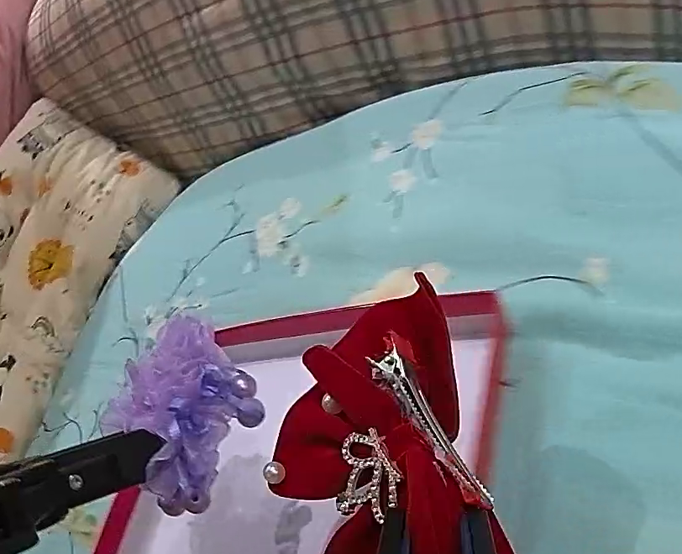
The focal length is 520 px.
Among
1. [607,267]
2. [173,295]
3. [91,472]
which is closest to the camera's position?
[91,472]

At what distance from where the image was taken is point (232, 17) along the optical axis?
42.1 cm

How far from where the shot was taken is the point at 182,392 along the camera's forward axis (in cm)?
18.0

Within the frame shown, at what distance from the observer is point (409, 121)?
0.385 m

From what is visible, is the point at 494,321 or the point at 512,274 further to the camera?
the point at 512,274

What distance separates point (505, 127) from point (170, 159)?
0.418 m

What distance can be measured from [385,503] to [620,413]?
0.430 ft

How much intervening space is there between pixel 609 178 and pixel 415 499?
9.18 inches

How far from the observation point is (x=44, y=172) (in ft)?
1.790

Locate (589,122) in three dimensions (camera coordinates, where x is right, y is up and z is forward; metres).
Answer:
(0.148, 0.104, 0.290)

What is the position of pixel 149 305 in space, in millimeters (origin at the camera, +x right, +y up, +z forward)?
(-173, -19, 446)

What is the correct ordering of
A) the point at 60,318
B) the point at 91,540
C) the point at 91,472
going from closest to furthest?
the point at 91,472, the point at 91,540, the point at 60,318

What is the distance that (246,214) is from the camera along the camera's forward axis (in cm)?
44.0

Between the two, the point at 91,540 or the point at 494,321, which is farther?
the point at 91,540

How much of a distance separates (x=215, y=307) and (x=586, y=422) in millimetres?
283

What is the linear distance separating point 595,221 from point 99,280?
19.42 inches

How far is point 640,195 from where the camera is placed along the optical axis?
25.0 centimetres

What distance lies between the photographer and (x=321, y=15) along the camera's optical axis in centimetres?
39.8

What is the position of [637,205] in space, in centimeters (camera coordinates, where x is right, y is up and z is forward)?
(15.7, 4.6, 24.8)

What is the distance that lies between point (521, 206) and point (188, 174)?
43.8cm

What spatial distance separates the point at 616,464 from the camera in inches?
6.92

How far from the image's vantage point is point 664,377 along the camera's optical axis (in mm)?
193

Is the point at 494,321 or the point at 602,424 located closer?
the point at 602,424
